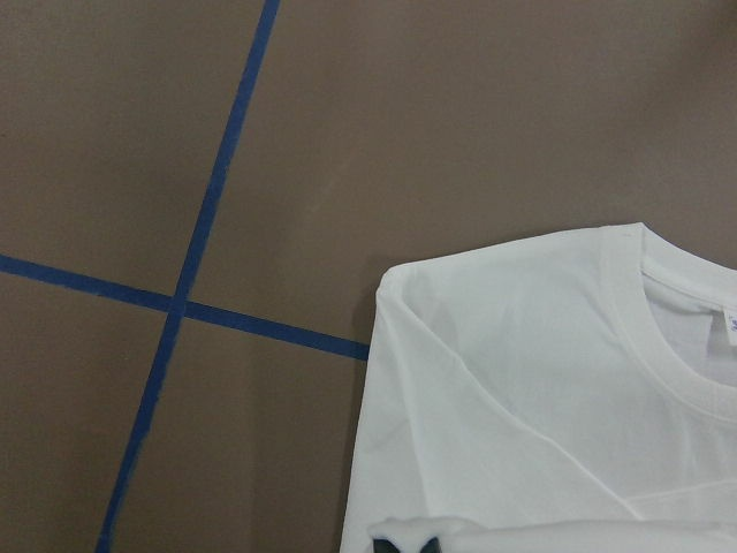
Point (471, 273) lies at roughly 34.0 centimetres from the camera.
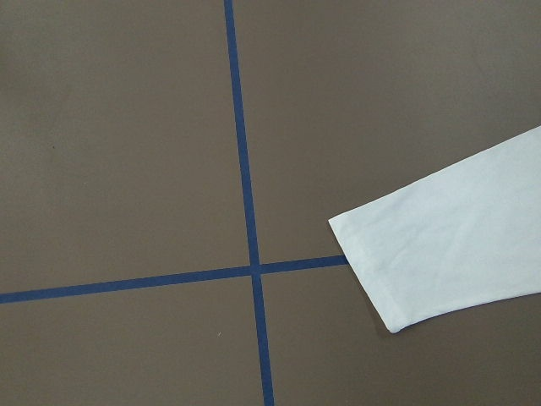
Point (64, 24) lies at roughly 46.5 centimetres from the camera.
